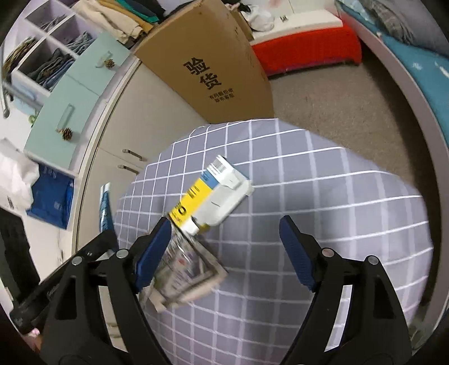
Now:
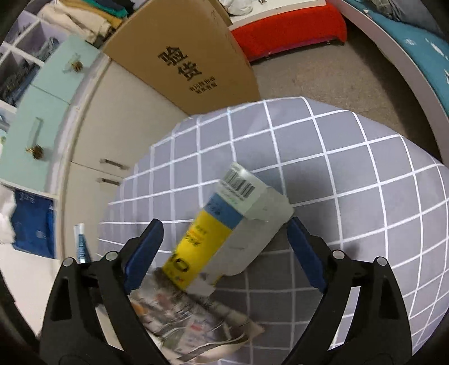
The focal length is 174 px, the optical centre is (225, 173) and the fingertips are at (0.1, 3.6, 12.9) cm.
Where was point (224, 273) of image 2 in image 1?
[206, 222]
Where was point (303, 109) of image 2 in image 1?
[272, 128]
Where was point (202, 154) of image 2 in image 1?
[206, 151]
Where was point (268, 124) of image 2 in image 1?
[249, 135]
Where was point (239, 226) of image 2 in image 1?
[217, 189]
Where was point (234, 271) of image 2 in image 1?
[213, 222]
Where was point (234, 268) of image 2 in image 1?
[213, 219]
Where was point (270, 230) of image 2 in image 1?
[236, 197]
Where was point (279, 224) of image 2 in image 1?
[241, 194]
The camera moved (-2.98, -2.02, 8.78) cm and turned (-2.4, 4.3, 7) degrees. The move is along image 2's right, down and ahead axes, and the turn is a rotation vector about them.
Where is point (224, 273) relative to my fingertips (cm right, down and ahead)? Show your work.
Same point in image 1: (206, 222)
Lens distortion: too large to triangulate
Depth by eye ≈ 10.9 cm
Right of the camera ≈ -0.1 cm
Down from the camera ≈ 7.2 cm
Offset = (right, down, depth) - fingertips = (-0.1, 7.2, 10.9) - (0.1, 3.6, 12.9) = (-0.2, 3.6, -2.0) cm
Between the fingers? no
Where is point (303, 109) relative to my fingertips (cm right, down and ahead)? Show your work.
Same point in image 1: (272, 128)
Lens distortion: too large to triangulate
Depth by eye ≈ 13.3 cm
Right of the camera ≈ 6.8 cm
Down from the camera ≈ -5.5 cm
Offset = (right, down, depth) - fingertips = (6.8, -5.5, 13.3) - (0.1, 3.6, 12.9) = (6.7, -9.1, 0.4) cm
Between the fingers? no
